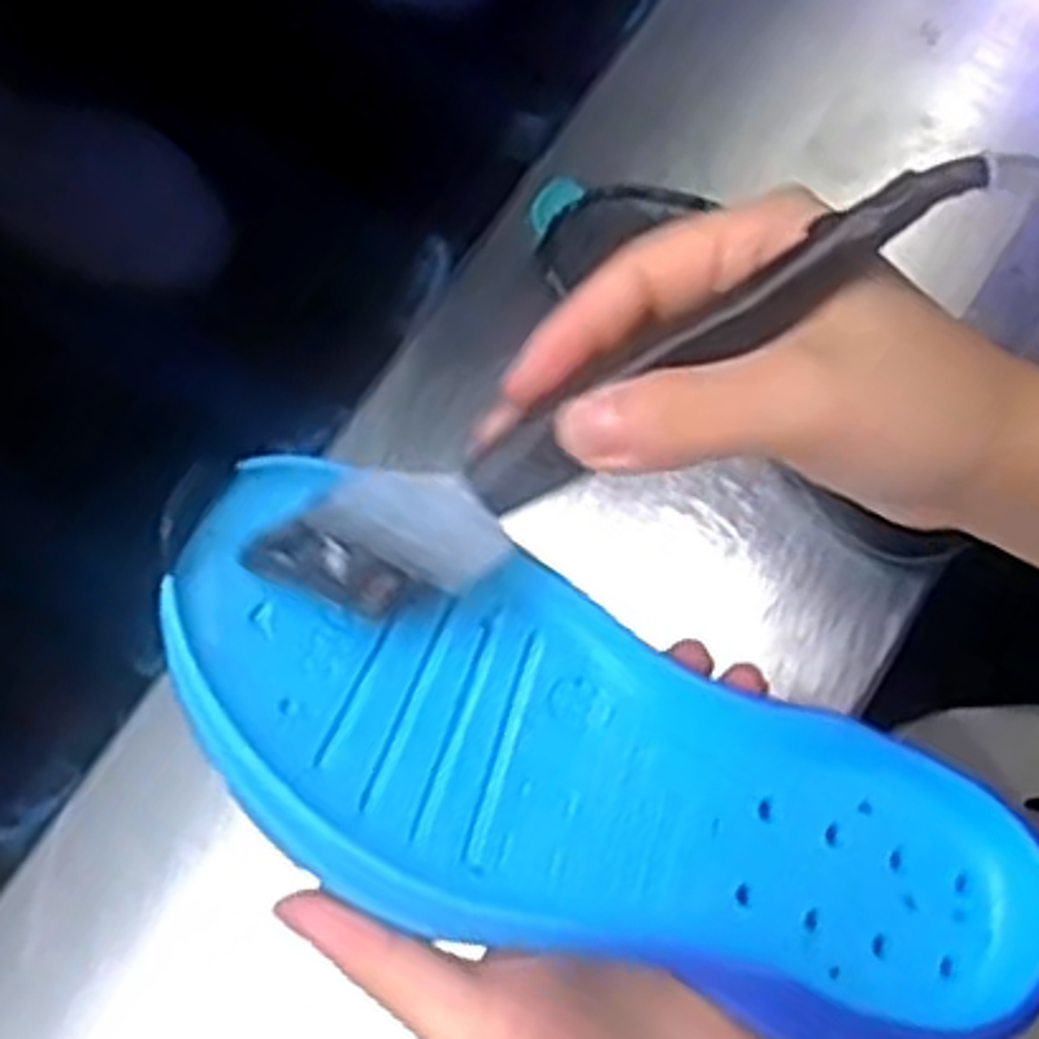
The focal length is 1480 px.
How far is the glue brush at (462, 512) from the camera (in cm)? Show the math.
Opposite edges: (262, 575), (990, 175)
Real span parallel to the image plane ≈ 17.9 cm
Span in pixels = √((990 − 262)² + (575 − 175)²) = 831 px
Distance = focal length × real span / span in pixels = 1480 × 17.9 / 831 = 31.9 cm
